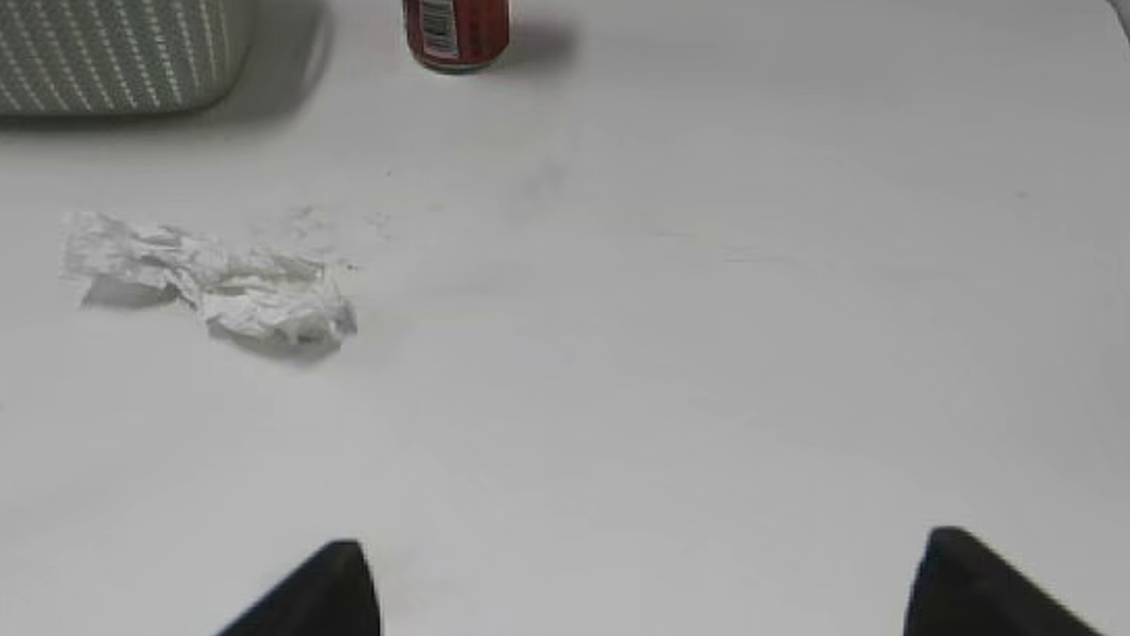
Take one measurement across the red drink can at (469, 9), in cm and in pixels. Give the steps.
True size: about 5.2 cm
Edge pixels: (404, 9), (507, 9)
Size in pixels = 507 - 404 = 103 px
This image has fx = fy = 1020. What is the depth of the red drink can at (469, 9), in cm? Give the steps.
Depth = focal length * true size / size in pixels = 1020 * 5.2 / 103 = 51.5 cm
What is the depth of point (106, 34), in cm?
45.3
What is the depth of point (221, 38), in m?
0.481
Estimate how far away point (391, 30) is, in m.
0.560
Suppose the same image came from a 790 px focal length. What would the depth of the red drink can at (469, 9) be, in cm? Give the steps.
Depth = focal length * true size / size in pixels = 790 * 5.2 / 103 = 39.9 cm
